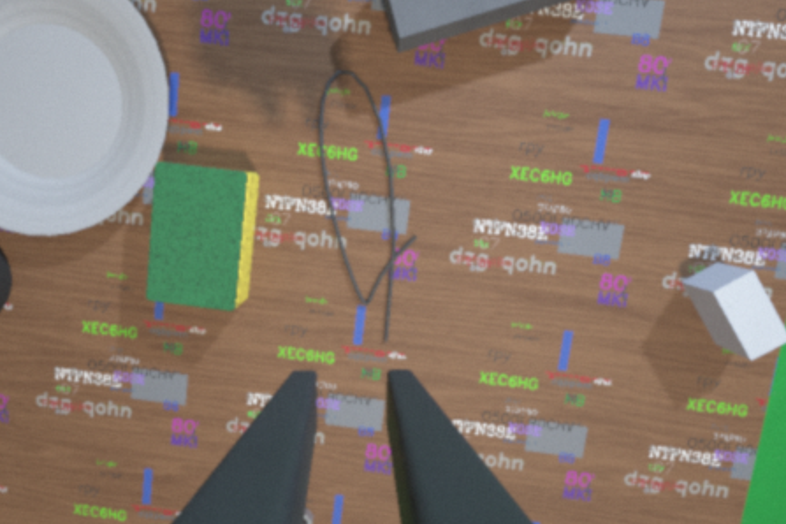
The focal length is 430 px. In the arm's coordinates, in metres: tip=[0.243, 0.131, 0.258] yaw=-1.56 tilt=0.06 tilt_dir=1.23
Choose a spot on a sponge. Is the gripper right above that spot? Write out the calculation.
Sponge: at (201, 236)
Going straight down, the gripper lands at: (368, 260)
Gap right in the picture ≈ -0.126 m
Gap up in the picture ≈ 0.022 m
Picture right, in the arm's axes = (cos(yaw), sin(yaw)) = (cos(-1.56), sin(-1.56)) = (0.011, -1.000)
Picture up, in the arm's axes = (-sin(yaw), cos(yaw)) = (1.000, 0.011)
Move = gap right · picture right + gap up · picture up = -0.126 · (0.011, -1.000) + 0.022 · (1.000, 0.011) = (0.021, 0.126) m
Goal = tip + move = (0.243, 0.131) + (0.021, 0.126) = (0.264, 0.257) m
Length of the move = √(0.021² + 0.126²) = 0.128 m
Lined up (within 0.02 m)? 0.128 ≥ 0.02, so no
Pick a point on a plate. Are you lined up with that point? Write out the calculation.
Plate: at (36, 94)
Going straight down, the gripper lands at: (368, 260)
Gap right in the picture ≈ -0.274 m
Gap up in the picture ≈ 0.134 m
Picture right, in the arm's axes = (cos(yaw), sin(yaw)) = (cos(-1.56), sin(-1.56)) = (0.011, -1.000)
Picture up, in the arm's axes = (-sin(yaw), cos(yaw)) = (1.000, 0.011)
Move = gap right · picture right + gap up · picture up = -0.274 · (0.011, -1.000) + 0.134 · (1.000, 0.011) = (0.131, 0.275) m
Goal = tip + move = (0.243, 0.131) + (0.131, 0.275) = (0.374, 0.406) m
Length of the move = √(0.131² + 0.275²) = 0.305 m
Lined up (within 0.02 m)? 0.305 ≥ 0.02, so no
